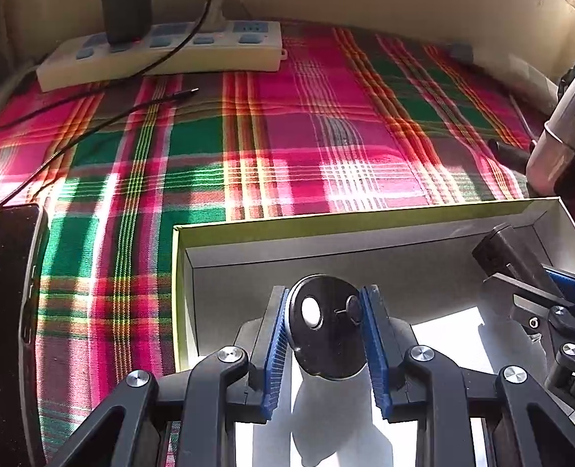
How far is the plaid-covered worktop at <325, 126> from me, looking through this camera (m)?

It's 0.212 m away.

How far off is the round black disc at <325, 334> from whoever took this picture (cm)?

Roughly 10.8 cm from the viewpoint.

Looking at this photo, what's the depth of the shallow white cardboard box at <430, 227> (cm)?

15.3 cm or so.

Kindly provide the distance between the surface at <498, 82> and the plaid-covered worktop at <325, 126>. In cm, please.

Approximately 31.2 cm.

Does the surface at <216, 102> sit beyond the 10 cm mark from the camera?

yes

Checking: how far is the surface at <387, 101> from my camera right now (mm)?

Roughly 251 mm from the viewpoint.

